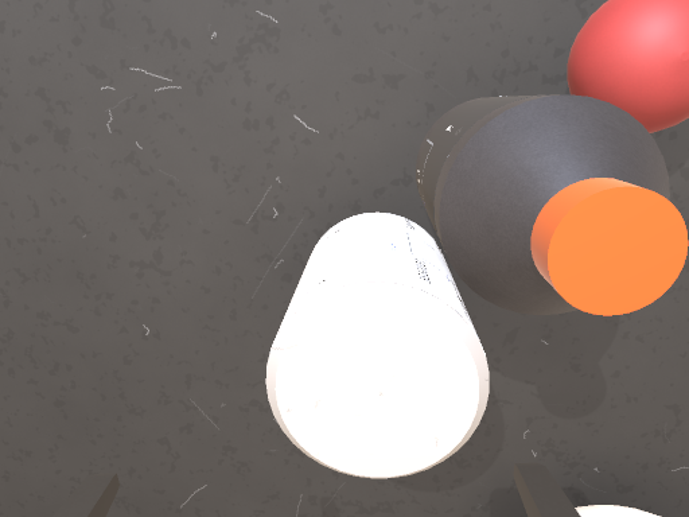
Operator: How far does the camera sit from the spot at pixel x=591, y=397?
Robot: 280 mm
Operator: Out of the spot at pixel x=84, y=49 and the can at x=377, y=353, which one is the farther away?
Robot: The spot at pixel x=84, y=49
Operator: How far back from the lens is the spot at pixel x=645, y=361?
Robot: 272 mm
Operator: What's the distance to the ball at x=635, y=59 from the camera position?
Robot: 180 mm
